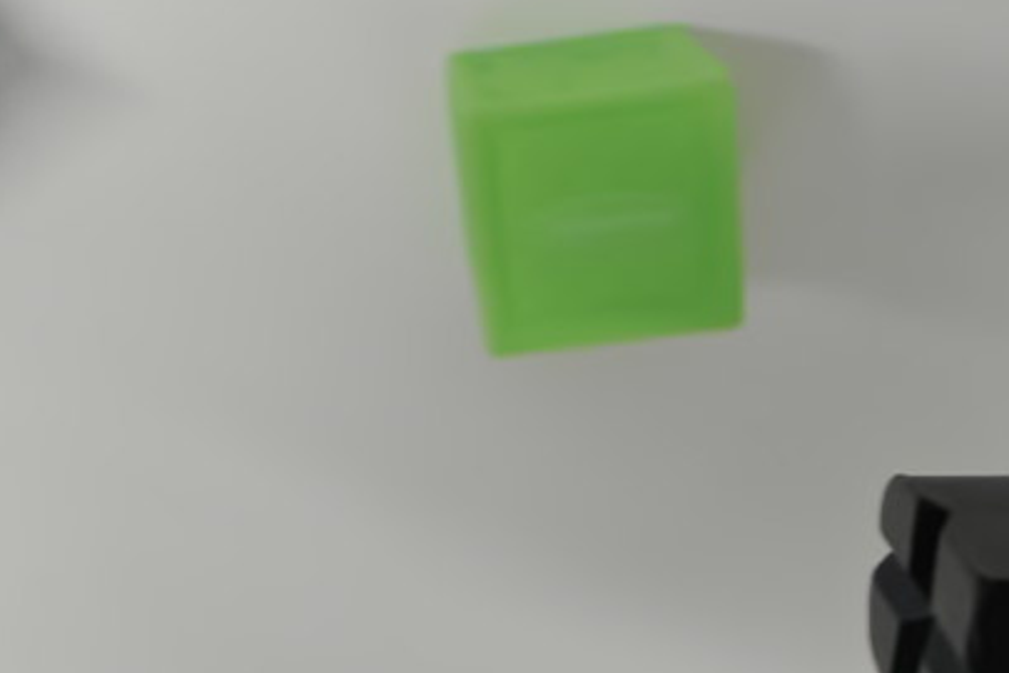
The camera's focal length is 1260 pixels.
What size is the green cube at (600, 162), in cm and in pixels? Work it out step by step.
Actual size: about 6.9 cm
Endpoints: (585, 38), (622, 340)
Size in pixels = sqrt((622 - 585)^2 + (340 - 38)^2) = 304 px
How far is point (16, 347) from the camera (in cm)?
31.7
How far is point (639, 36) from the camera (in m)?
0.288
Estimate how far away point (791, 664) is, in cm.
34.4
